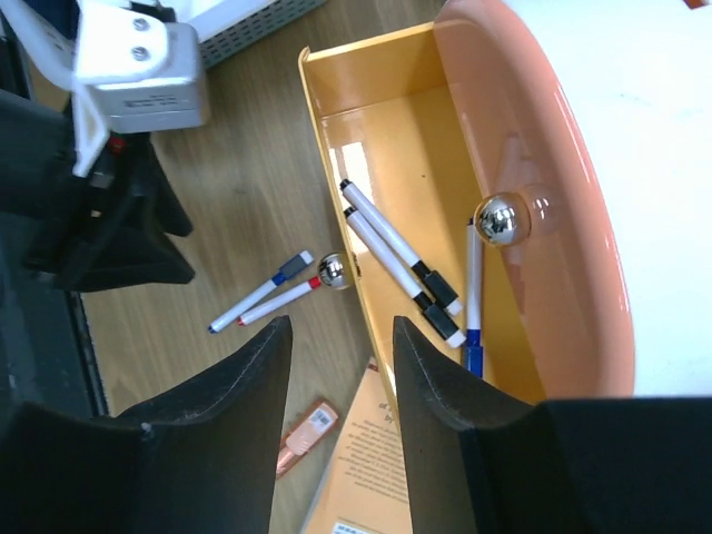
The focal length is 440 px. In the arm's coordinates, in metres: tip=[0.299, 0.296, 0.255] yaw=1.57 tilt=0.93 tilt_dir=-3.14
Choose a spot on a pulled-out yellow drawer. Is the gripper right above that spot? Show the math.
Pulled-out yellow drawer: pixel (378, 145)
Spot straight below the gripper: (353, 308)
Error right in the image ≈ 0.020 m
Error up in the image ≈ 0.110 m
Image right, in the arm's axes = (cos(yaw), sin(yaw)) = (cos(1.57), sin(1.57)) = (0.001, 1.000)
Image up, in the arm's axes = (-sin(yaw), cos(yaw)) = (-1.000, 0.001)
Move = error right × image right + error up × image up = 0.020 × (0.001, 1.000) + 0.110 × (-1.000, 0.001) = (-0.110, 0.020) m
Target = tip + move = (0.299, 0.296) + (-0.110, 0.020) = (0.189, 0.316) m
Distance to move = √((-0.110)² + 0.020²) = 0.112 m
Lined up (within 0.02 m)? 0.112 ≥ 0.02, so no
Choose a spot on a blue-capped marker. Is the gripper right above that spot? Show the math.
Blue-capped marker: pixel (473, 289)
Spot straight below the gripper: (353, 308)
Error right in the image ≈ 0.079 m
Error up in the image ≈ 0.014 m
Image right, in the arm's axes = (cos(yaw), sin(yaw)) = (cos(1.57), sin(1.57)) = (0.001, 1.000)
Image up, in the arm's axes = (-sin(yaw), cos(yaw)) = (-1.000, 0.001)
Move = error right × image right + error up × image up = 0.079 × (0.001, 1.000) + 0.014 × (-1.000, 0.001) = (-0.014, 0.079) m
Target = tip + move = (0.299, 0.296) + (-0.014, 0.079) = (0.285, 0.375) m
Distance to move = √((-0.014)² + 0.079²) = 0.080 m
Lined up (within 0.02 m)? 0.080 ≥ 0.02, so no
